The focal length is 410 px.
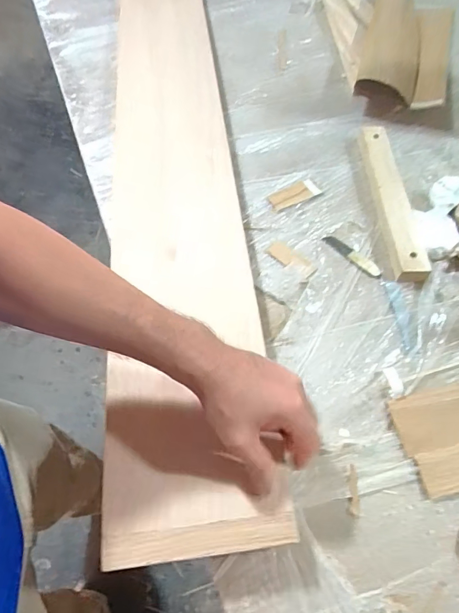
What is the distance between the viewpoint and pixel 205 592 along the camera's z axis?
1.032 metres

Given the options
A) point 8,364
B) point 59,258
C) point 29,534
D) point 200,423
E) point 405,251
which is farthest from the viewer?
point 8,364

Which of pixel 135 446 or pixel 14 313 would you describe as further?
pixel 135 446

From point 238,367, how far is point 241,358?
0.014m

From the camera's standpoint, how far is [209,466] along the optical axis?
1.313 feet

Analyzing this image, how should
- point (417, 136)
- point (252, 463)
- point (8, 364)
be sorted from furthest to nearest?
point (8, 364) > point (417, 136) > point (252, 463)

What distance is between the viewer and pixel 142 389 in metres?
0.444

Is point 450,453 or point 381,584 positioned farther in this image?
point 450,453

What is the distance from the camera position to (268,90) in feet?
2.404

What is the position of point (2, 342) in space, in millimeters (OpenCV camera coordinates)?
(-769, 122, 1395)

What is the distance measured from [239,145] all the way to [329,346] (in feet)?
1.237

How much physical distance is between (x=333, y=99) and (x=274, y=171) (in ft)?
0.655

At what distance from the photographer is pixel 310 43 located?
0.783 m

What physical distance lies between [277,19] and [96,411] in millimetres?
1132

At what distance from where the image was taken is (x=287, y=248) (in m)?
0.574

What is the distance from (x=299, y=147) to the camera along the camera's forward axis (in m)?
0.666

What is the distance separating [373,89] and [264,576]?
71.7 centimetres

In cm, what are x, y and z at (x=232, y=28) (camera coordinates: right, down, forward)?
(0.6, -60.5, 89.7)

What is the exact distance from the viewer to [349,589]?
0.381m

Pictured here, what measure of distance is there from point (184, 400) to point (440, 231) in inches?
16.00

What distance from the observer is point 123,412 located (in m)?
0.432

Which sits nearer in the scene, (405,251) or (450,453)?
(450,453)

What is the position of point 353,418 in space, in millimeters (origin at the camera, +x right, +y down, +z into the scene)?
(138, 124, 457)
